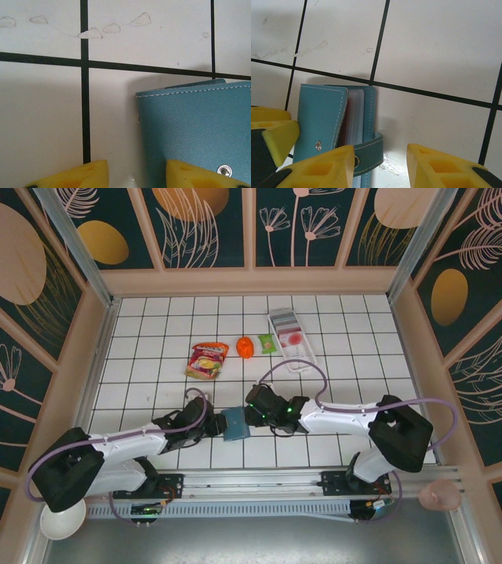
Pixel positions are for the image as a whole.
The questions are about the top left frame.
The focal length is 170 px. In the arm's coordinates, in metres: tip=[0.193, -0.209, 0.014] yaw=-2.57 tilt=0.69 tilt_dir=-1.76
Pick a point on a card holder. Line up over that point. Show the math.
Card holder: pixel (199, 130)
Where the gripper would land: (129, 163)
Offset right in the image ≈ 0.034 m
Offset up in the image ≈ 0.020 m
Image right, in the arm's axes = (cos(yaw), sin(yaw)) = (cos(-2.57), sin(-2.57)) = (-0.841, -0.541)
Image up, in the arm's axes = (-sin(yaw), cos(yaw)) = (0.541, -0.841)
Move = offset right × image right + offset up × image up = 0.034 × (-0.841, -0.541) + 0.020 × (0.541, -0.841) = (-0.018, -0.035) m
New position = tip + move = (0.193, -0.209) + (-0.018, -0.035) = (0.175, -0.244) m
Length of the move = √((-0.018)² + (-0.035)²) = 0.039 m
Lined up before the move (within 0.02 m)? 0.039 ≥ 0.02, so no
